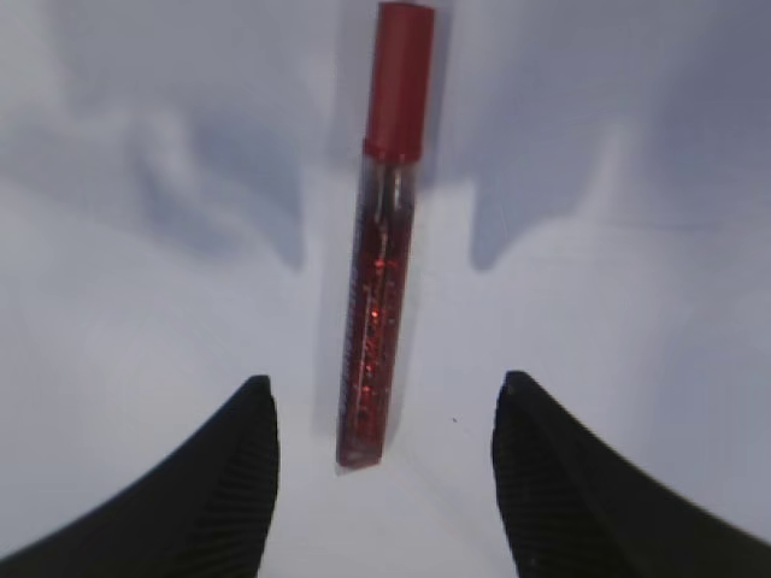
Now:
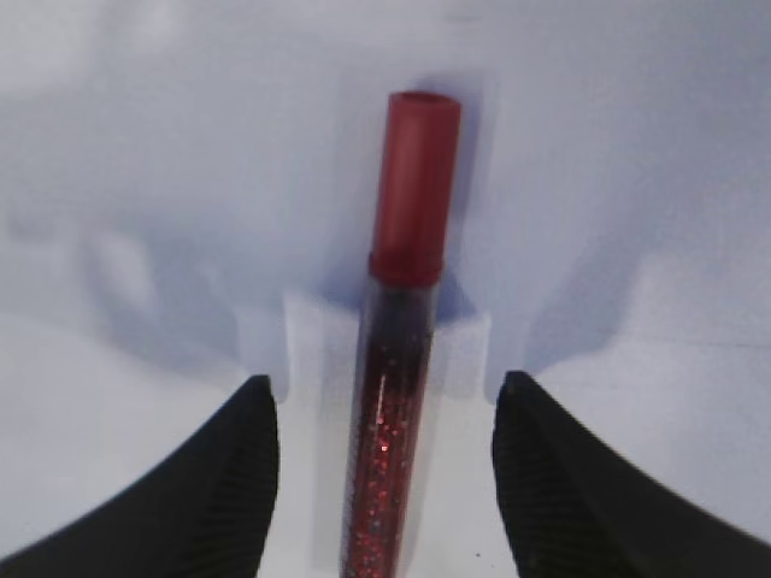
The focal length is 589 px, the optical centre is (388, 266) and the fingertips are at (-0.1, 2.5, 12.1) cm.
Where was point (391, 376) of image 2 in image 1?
[382, 239]
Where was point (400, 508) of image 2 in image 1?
[389, 362]
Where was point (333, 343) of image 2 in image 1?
[336, 204]
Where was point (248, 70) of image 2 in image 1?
out of view
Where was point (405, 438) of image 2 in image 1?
[393, 297]
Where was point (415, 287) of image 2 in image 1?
[401, 163]
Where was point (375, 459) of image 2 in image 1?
[368, 317]
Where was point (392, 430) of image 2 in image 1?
[382, 290]
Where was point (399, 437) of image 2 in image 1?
[388, 297]
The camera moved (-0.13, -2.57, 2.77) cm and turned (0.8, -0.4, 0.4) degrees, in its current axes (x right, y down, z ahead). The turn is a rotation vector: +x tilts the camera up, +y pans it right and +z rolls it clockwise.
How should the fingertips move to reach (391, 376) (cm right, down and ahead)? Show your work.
In image 1: (382, 239)
Lens distortion: small
With the camera's turn undone = (382, 239) rotated by (-0.8, 0.4, -0.4) degrees = (386, 247)
Shift in y = 247 - 376 = -129 px
Pixels from centre = 247 - 266 = -19 px
Depth = (focal length * move down - pixels from centre * move ahead) / shift = (589 * (-2.57) - (-19) * 2.77) / (-129) = (-1513.73 - (-52.63)) / (-129) = -1461.1 / (-129) = 11.3 cm
Right of the camera = (x - centre x) * depth / focal length = (391 - 388) * 11.3 / 589 = 0.1 cm
Down from the camera = (y - centre y) * depth / focal length = (376 - 266) * 11.3 / 589 = 2.1 cm
From the fingertips = (right, down, depth) - fingertips = (0.1, 2.1, 11.3) - (-0.1, 2.5, 12.1) = (0.2, -0.4, -0.8) cm
Would the fingertips close on that exact spot? yes
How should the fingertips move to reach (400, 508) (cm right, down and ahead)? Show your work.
In image 1: (389, 362)
Lens distortion: small
With the camera's turn undone = (389, 362) rotated by (-0.8, 0.4, -0.4) degrees = (394, 370)
Shift in y = 370 - 508 = -138 px
Pixels from centre = 370 - 266 = 104 px
Depth = (focal length * move down - pixels from centre * move ahead) / shift = (589 * (-2.57) - 104 * 2.77) / (-138) = (-1513.73 - 288.08) / (-138) = -1801.81 / (-138) = 13.1 cm
Right of the camera = (x - centre x) * depth / focal length = (400 - 388) * 13.1 / 589 = 0.3 cm
Down from the camera = (y - centre y) * depth / focal length = (508 - 266) * 13.1 / 589 = 5.4 cm
From the fingertips = (right, down, depth) - fingertips = (0.3, 5.4, 13.1) - (-0.1, 2.5, 12.1) = (0.4, 2.9, 1.0) cm
Would the fingertips close on that exact spot? no
